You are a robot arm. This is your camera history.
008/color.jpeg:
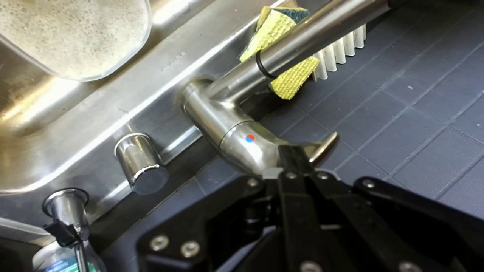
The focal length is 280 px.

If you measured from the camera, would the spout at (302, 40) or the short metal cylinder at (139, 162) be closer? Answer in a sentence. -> That would be the spout.
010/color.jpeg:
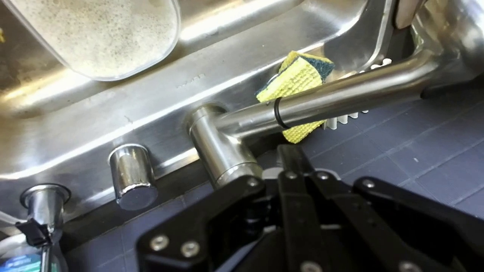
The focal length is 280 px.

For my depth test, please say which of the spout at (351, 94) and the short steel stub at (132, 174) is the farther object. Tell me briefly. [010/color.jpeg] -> Looks like the short steel stub.
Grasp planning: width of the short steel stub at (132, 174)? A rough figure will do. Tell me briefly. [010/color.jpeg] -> About 42 millimeters, judging by the image.
